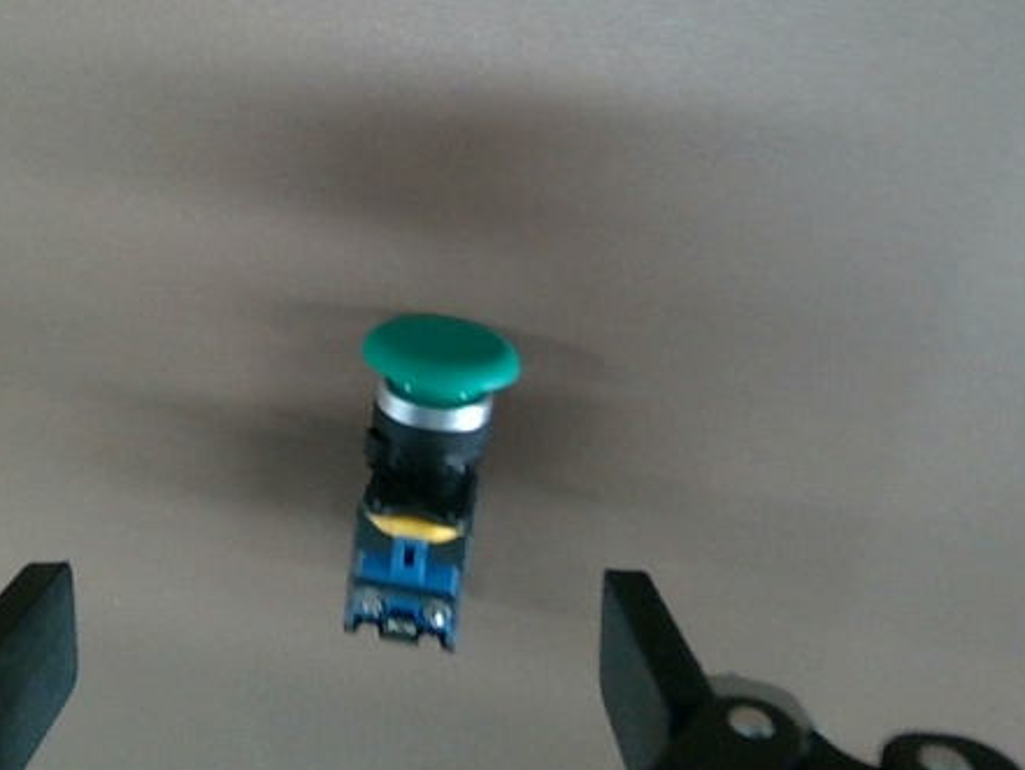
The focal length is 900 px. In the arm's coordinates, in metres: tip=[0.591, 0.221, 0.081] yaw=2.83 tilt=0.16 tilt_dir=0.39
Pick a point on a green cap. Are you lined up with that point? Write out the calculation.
Green cap: at (438, 359)
Where the gripper would land: (385, 462)
Error right in the image ≈ 0.012 m
Error up in the image ≈ 0.025 m
Image right, in the arm's axes = (cos(yaw), sin(yaw)) = (cos(2.83), sin(2.83)) = (-0.952, 0.307)
Image up, in the arm's axes = (-sin(yaw), cos(yaw)) = (-0.307, -0.952)
Move = error right × image right + error up × image up = 0.012 × (-0.952, 0.307) + 0.025 × (-0.307, -0.952) = (-0.019, -0.020) m
Target = tip + move = (0.591, 0.221) + (-0.019, -0.020) = (0.572, 0.201) m
Length of the move = √((-0.019)² + (-0.020)²) = 0.028 m
Lined up (within 0.02 m)? 0.028 ≥ 0.02, so no
